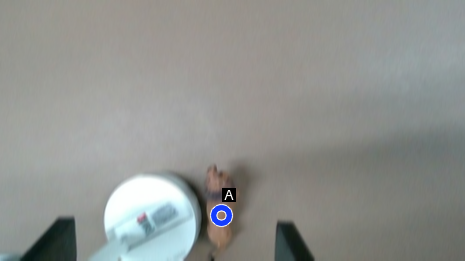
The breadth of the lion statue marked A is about 3.3 cm.
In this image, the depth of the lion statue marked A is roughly 37.9 cm.
